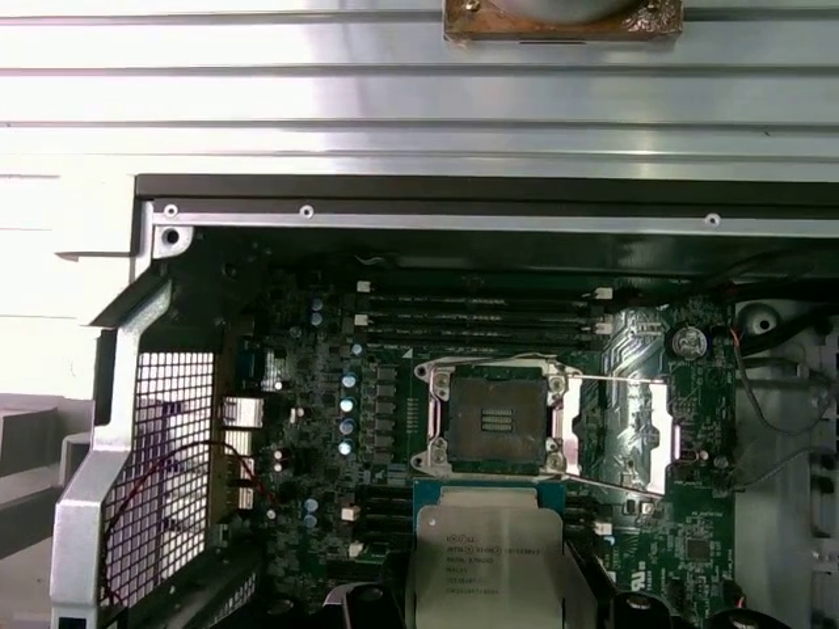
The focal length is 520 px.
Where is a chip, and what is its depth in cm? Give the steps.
Position in the image: (496, 416)
Edges: (447, 419), (545, 422)
Apparent span = √((545 - 447)² + (422 - 419)²) = 98 px
Real span ≈ 5.9 cm
Distance from the camera = focal length · real span / apparent span = 520 · 5.9 / 98 = 31.3 cm
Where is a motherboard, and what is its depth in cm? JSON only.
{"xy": [412, 387], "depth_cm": 32.0}
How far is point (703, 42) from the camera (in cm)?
33.8
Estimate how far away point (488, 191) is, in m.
0.176
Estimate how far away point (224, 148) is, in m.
0.359
